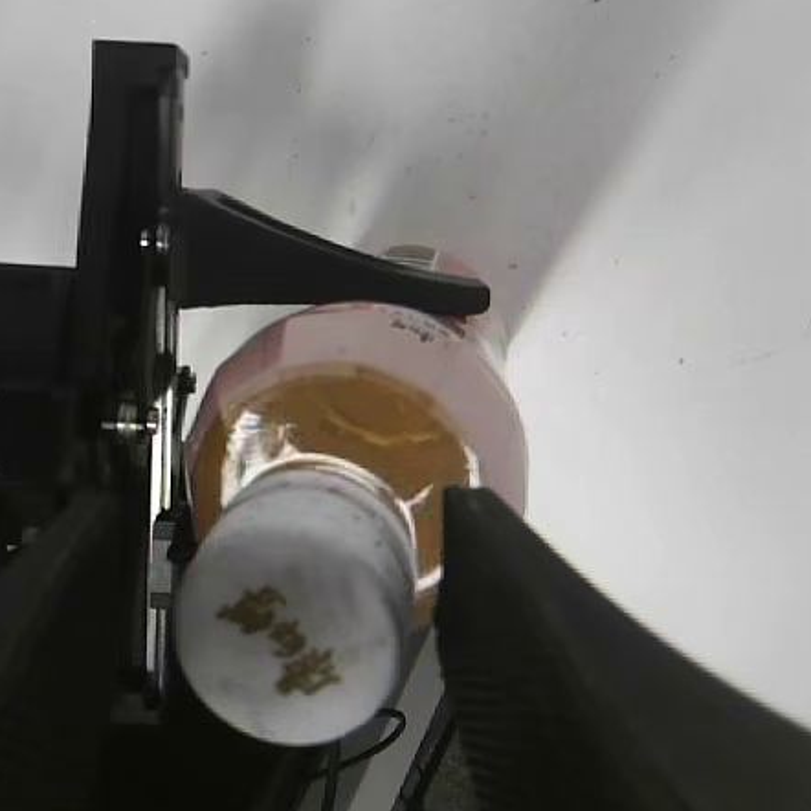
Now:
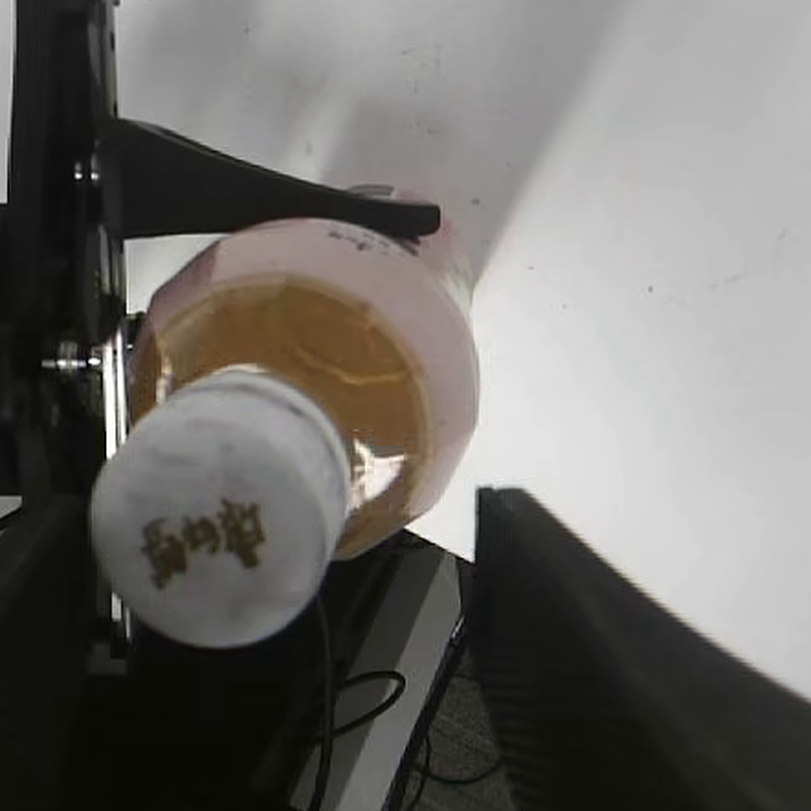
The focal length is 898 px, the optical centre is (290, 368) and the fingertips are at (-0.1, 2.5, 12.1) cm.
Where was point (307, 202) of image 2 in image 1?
[366, 282]
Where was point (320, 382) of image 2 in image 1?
[384, 470]
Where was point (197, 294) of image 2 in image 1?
[266, 378]
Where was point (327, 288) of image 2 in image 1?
[393, 381]
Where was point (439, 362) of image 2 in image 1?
[494, 453]
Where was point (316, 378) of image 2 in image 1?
[380, 467]
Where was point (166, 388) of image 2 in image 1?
[234, 469]
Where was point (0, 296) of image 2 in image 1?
[67, 358]
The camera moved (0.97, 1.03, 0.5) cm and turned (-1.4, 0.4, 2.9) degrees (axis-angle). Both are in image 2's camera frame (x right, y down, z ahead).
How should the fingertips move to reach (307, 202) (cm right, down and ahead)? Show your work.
Same point in image 1: (366, 282)
Lens distortion: small
With the camera's turn undone = (366, 282) rotated by (1.4, -0.4, -2.9) degrees = (355, 256)
Parallax in y = 256 - 202 = 54 px
Pixels from centre = 256 - 368 = -112 px
Depth = (focal length × move down - pixels from centre × move ahead) / parallax = (898 × 1.03 - (-112) × 0.5) / 54 = (924.94 - (-56)) / 54 = 980.94 / 54 = 18.2 cm
Right of the camera = (x - centre x) × depth / focal length = (307 - 290) × 18.2 / 898 = 0.3 cm
Down from the camera = (y - centre y) × depth / focal length = (202 - 368) × 18.2 / 898 = -3.4 cm
From the fingertips = (right, down, depth) - fingertips = (0.3, -3.4, 18.2) - (-0.1, 2.5, 12.1) = (0.4, -5.9, 6.1) cm
Is that point where the fingertips would close? no
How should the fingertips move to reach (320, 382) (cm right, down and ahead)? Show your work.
Same point in image 1: (384, 470)
Lens distortion: small
With the camera's turn undone = (384, 470) rotated by (1.4, -0.4, -2.9) degrees = (382, 443)
Parallax in x = 382 - 320 = 62 px
Pixels from centre = 382 - 290 = 92 px
Depth = (focal length × move right - pixels from centre × move ahead) / parallax = (898 × 0.97 - 92 × 0.5) / 62 = (871.06 - 46) / 62 = 825.06 / 62 = 13.3 cm
Right of the camera = (x - centre x) × depth / focal length = (320 - 290) × 13.3 / 898 = 0.4 cm
Down from the camera = (y - centre y) × depth / focal length = (382 - 368) × 13.3 / 898 = 0.2 cm
From the fingertips = (right, down, depth) - fingertips = (0.4, 0.2, 13.3) - (-0.1, 2.5, 12.1) = (0.5, -2.3, 1.2) cm
Is that point where the fingertips would close? no
